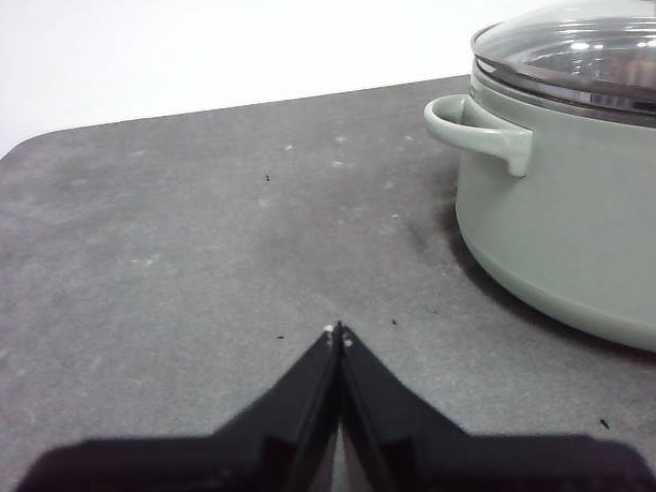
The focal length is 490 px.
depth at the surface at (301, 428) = 8.1 cm.
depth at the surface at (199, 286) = 36.0 cm.
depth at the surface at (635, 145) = 20.1 cm.
